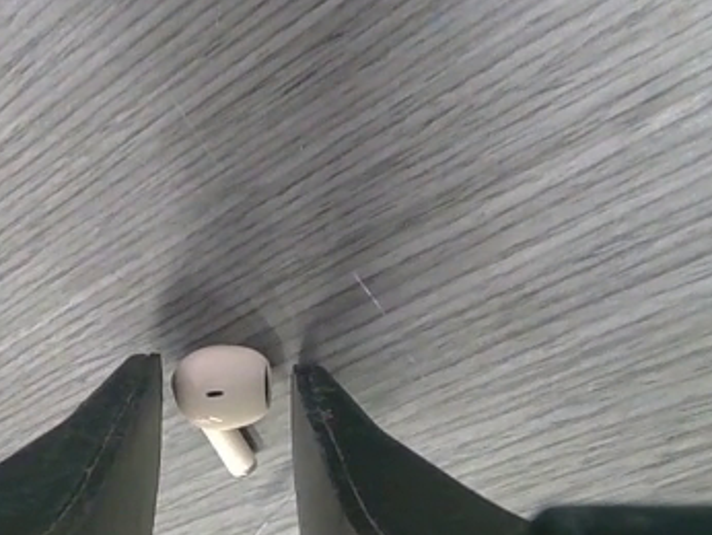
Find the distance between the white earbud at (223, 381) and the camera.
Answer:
14.7 cm
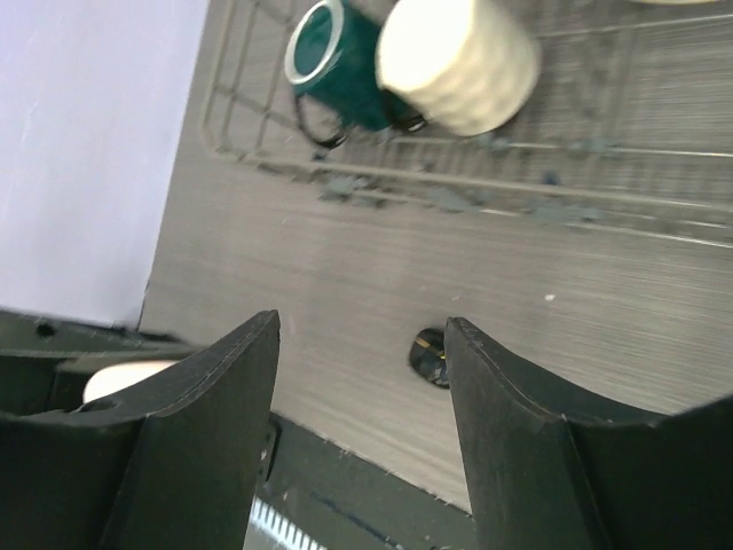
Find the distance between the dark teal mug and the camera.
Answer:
34.0 cm
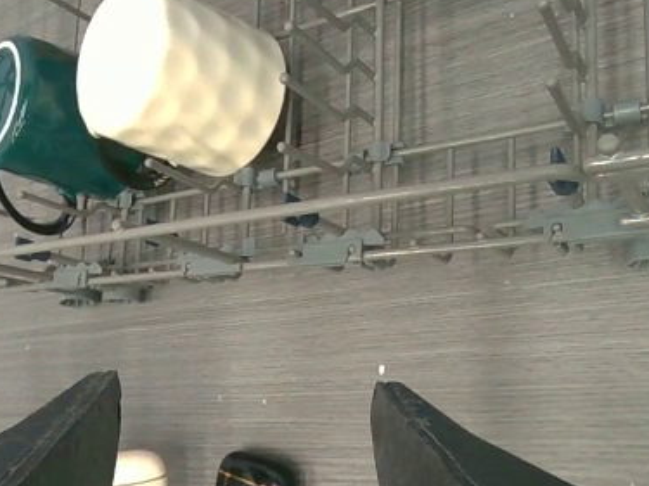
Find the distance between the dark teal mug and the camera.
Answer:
38.8 cm
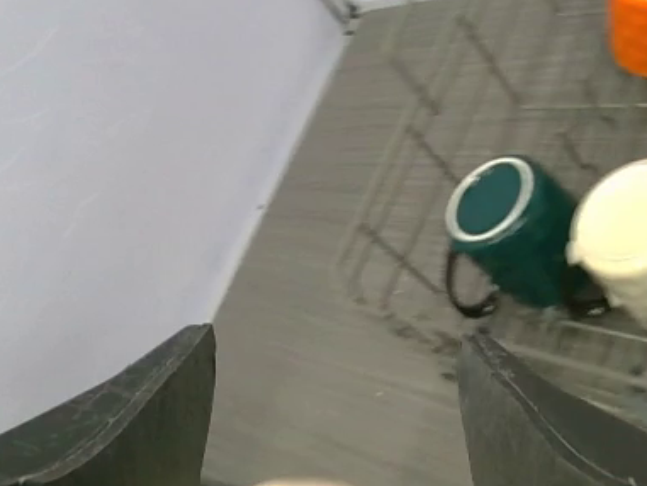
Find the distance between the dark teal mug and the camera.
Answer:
44.7 cm
